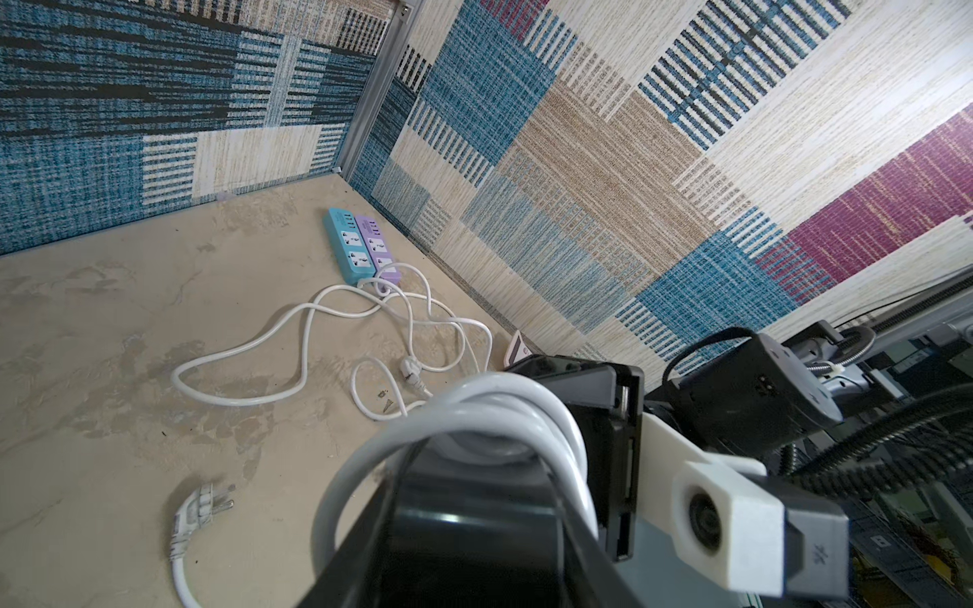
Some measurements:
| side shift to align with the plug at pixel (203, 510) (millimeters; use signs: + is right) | -256 |
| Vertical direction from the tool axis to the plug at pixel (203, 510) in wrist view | down |
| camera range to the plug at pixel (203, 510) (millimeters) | 326 |
